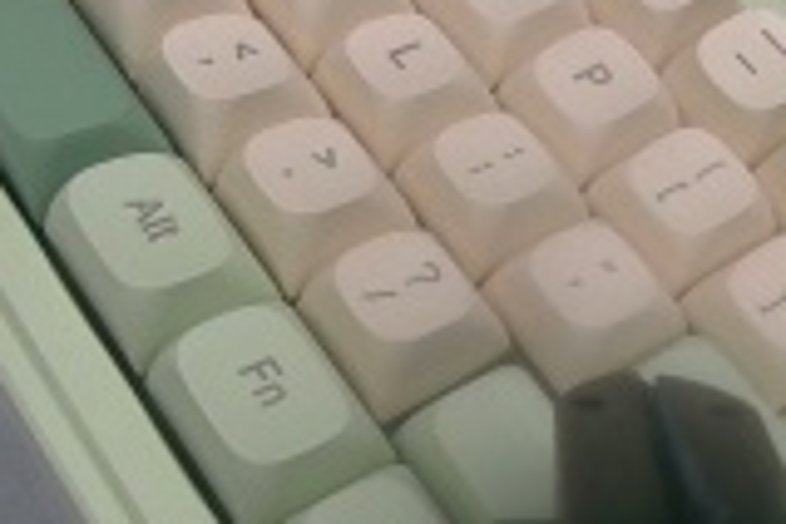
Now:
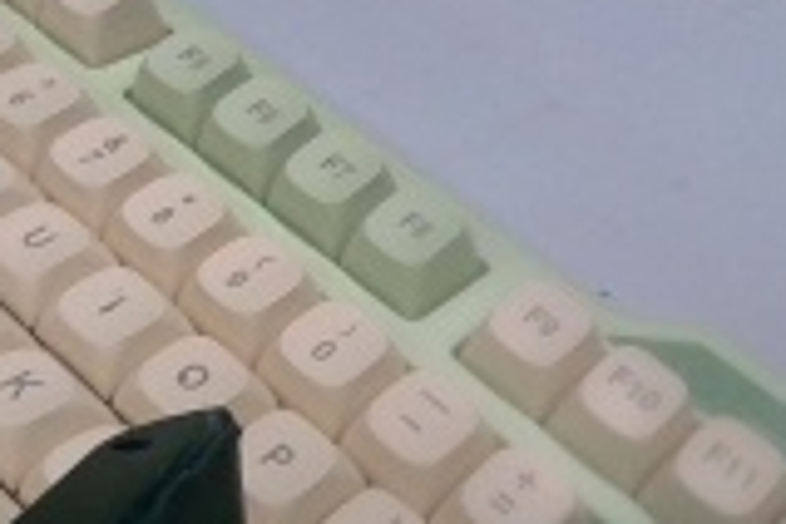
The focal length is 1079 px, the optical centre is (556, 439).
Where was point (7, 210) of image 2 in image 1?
out of view
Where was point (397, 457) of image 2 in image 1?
[726, 97]
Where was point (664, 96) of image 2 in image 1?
out of view
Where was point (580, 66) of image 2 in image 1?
out of view
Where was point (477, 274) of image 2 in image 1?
out of view
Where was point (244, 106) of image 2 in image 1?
out of view
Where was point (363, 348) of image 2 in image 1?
out of view
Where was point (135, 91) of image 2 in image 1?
out of view
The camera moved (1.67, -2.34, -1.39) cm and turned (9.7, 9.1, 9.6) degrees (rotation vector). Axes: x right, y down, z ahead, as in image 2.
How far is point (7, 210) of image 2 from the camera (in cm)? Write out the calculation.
Match in image 1: out of view, so can't triangulate
Estimated depth ≈ 17.3 cm
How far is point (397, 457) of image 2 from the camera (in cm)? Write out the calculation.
Match in image 1: (726, 97)
Lens distortion: small
With the camera's turn undone = (726, 97) rotated by (-9.7, -9.1, -9.6) degrees = (509, 283)
Disparity in y = 283 − 457 = -174 px
Pixels from centre = 283 − 439 = -156 px
Depth = (focal length × move down − pixels from centre × move ahead) ÷ disparity = (1079 × (-2.34) − (-156) × (-1.39)) ÷ (-174) = (-2524.86 − 216.84) ÷ (-174) = -2741.7 ÷ (-174) = 15.8 cm
